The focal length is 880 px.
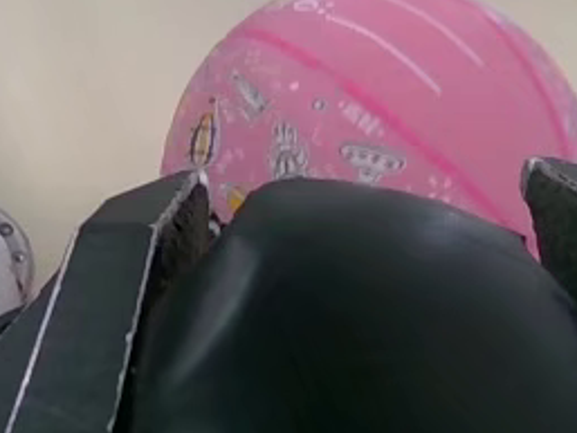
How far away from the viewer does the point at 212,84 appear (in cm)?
32.1

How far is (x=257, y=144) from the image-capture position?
0.968ft

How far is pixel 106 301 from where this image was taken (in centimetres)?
7.0

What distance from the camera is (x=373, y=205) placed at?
0.07 metres

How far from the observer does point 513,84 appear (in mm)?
299

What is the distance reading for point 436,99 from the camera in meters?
0.29

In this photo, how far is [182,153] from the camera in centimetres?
31.9

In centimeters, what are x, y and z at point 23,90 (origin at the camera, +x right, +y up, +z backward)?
(-16.1, 7.7, -52.8)

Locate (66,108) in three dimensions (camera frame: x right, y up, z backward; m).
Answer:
(-0.132, 0.065, -0.519)

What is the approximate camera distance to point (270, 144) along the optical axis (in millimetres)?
293

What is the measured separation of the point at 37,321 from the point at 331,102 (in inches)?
8.93

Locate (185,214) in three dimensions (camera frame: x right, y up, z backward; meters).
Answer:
(-0.010, 0.000, -0.085)

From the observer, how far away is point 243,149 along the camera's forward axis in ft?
0.98
